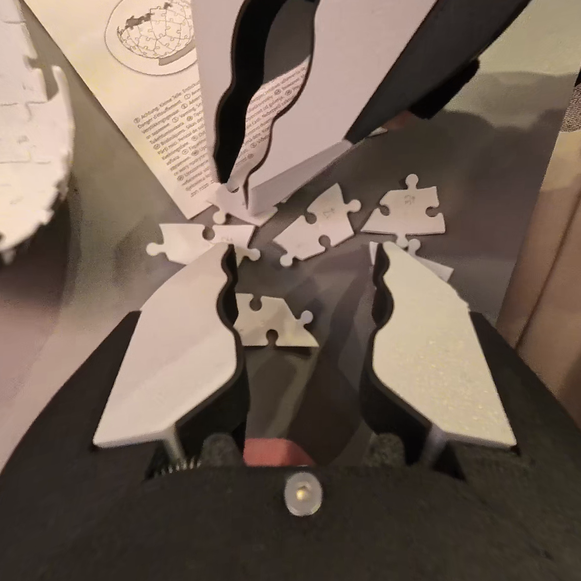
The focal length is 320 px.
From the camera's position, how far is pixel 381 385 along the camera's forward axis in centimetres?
7.0

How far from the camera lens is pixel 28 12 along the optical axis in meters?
0.154

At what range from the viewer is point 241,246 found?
14.7 cm

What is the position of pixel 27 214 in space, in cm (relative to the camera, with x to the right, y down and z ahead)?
(-8.3, -2.4, 10.5)

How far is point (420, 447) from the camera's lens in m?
0.065

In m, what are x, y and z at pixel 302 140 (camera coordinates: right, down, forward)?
(0.004, -0.048, 0.099)

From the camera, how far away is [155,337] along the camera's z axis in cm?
8.4

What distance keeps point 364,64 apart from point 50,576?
4.37 inches

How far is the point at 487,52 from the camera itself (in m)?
0.160

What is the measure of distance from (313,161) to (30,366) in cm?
14.2

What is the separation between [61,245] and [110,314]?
1.50 inches

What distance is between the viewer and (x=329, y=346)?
5.72 inches

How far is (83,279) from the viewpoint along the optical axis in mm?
145

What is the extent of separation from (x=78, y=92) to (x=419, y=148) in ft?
0.549

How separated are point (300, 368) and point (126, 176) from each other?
0.118 meters

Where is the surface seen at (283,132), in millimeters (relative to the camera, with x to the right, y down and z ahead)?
(-2, -51, 101)

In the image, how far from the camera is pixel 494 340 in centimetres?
7.9
